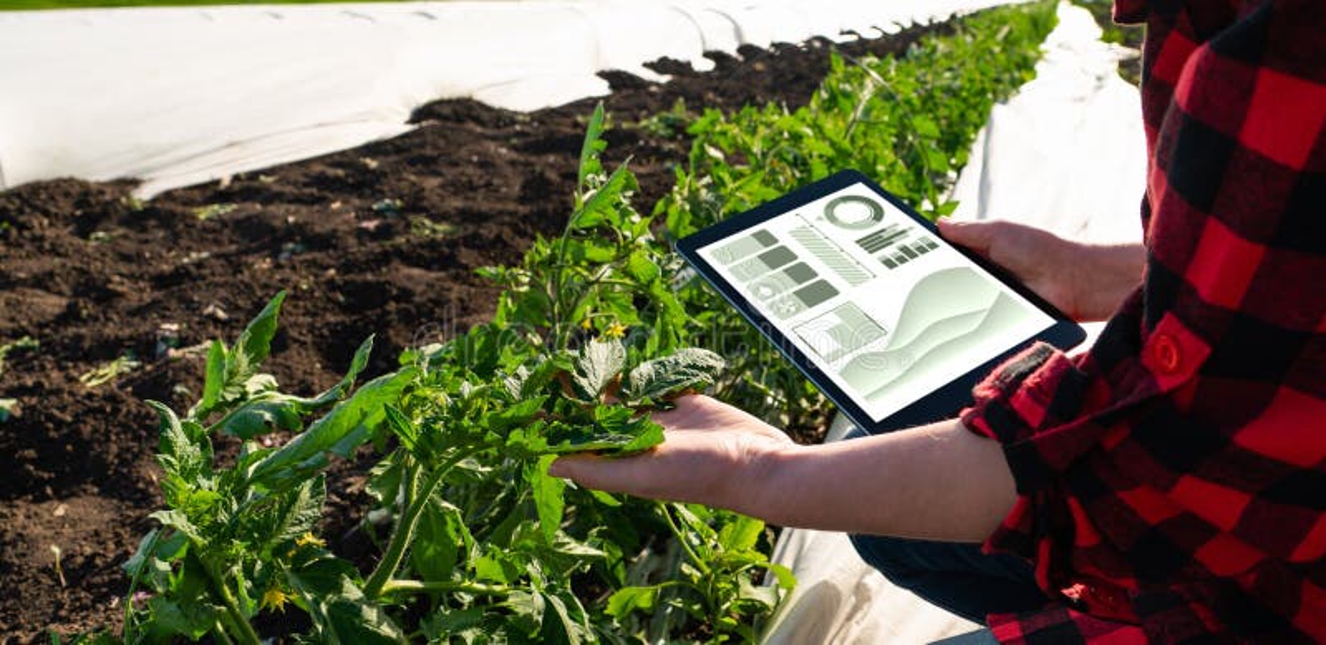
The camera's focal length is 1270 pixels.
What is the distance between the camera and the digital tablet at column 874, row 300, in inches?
Roughly 31.4 in from the viewpoint.
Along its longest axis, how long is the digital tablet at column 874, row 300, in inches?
Looks like 9.8 in.
